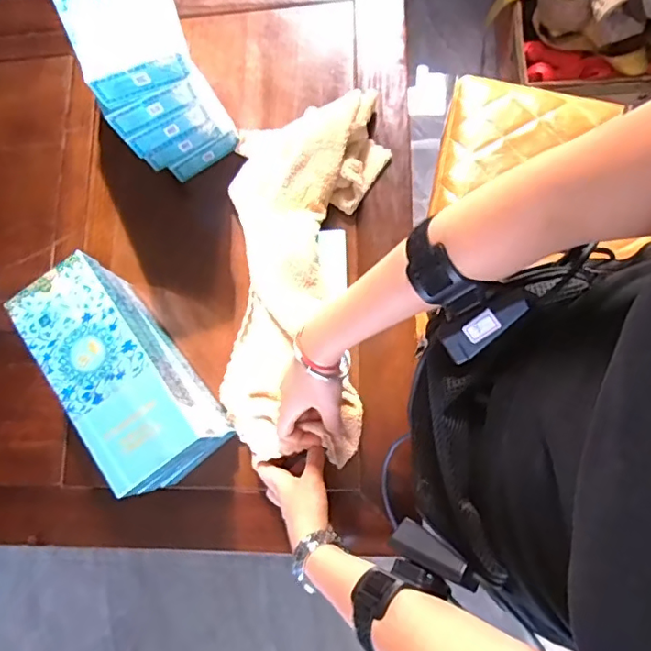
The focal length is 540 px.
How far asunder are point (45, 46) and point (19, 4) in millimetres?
109

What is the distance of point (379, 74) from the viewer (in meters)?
0.689

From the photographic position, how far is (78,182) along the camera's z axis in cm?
70.3

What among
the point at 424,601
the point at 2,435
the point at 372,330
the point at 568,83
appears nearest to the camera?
the point at 424,601

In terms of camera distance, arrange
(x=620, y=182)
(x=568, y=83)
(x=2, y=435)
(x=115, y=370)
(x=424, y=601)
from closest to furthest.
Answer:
1. (x=620, y=182)
2. (x=424, y=601)
3. (x=115, y=370)
4. (x=2, y=435)
5. (x=568, y=83)

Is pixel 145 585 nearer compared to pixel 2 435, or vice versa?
pixel 2 435

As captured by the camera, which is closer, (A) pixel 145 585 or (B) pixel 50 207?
(B) pixel 50 207

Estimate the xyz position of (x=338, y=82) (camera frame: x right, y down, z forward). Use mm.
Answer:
(17, -311, 691)

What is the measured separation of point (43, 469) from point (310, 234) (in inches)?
16.27

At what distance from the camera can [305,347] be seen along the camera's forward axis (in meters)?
0.472

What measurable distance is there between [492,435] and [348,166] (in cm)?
37.9

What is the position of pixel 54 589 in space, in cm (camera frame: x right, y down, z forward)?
(-62.9, 61.2, 125.5)

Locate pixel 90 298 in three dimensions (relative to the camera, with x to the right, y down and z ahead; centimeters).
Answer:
(-23.5, -2.7, 54.0)

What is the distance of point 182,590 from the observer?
4.085 feet

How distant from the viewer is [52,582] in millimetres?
1253

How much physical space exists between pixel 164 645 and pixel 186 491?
0.844 m

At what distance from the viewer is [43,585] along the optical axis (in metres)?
1.264

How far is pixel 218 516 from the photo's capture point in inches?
23.51

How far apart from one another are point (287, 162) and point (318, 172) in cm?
4.7

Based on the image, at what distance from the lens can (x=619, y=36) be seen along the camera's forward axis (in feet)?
3.589

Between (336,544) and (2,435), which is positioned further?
(2,435)

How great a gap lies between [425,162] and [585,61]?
1.358 feet

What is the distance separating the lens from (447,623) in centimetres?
35.5
